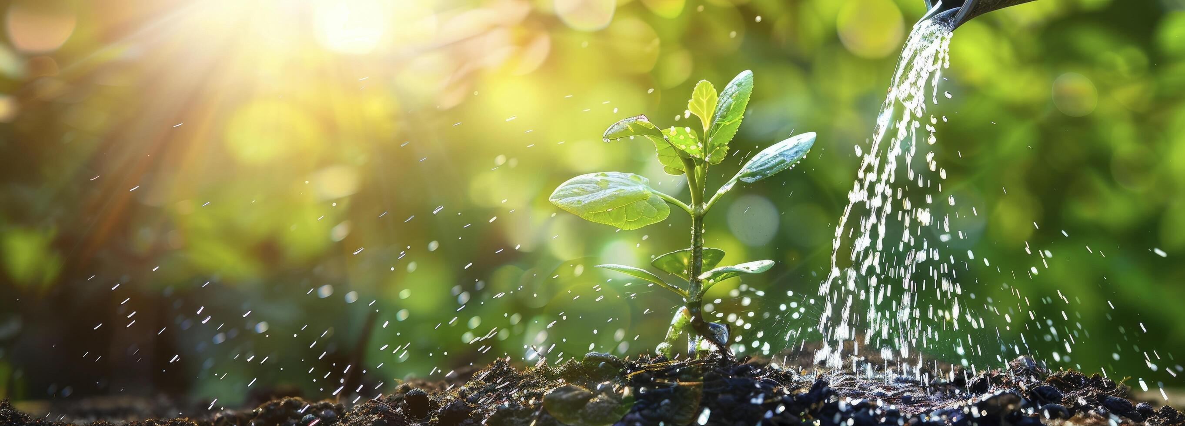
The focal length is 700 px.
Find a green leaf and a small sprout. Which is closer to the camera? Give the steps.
Green leaf: at (612, 199), depth ≈ 34.9 cm
Small sprout: at (654, 210), depth ≈ 39.2 cm
Comparison: 34.9 < 39.2
Answer: green leaf
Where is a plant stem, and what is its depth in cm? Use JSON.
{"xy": [695, 252], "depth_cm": 36.8}
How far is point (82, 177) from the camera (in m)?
0.55
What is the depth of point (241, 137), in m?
0.58
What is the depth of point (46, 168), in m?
0.54
